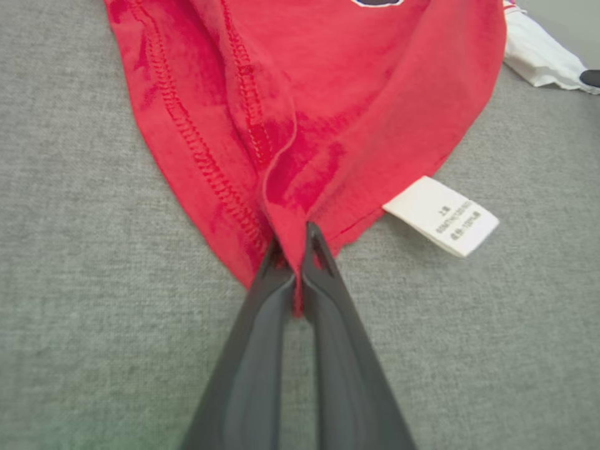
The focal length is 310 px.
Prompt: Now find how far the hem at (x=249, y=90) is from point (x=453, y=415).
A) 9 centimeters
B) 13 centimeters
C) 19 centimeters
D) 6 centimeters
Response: B

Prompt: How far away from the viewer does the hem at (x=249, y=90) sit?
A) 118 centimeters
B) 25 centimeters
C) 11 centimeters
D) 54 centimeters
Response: C

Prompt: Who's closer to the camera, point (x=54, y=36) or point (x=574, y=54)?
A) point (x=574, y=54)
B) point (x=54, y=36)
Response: B

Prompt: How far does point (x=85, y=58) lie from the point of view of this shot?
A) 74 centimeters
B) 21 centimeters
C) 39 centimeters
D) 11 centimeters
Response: D

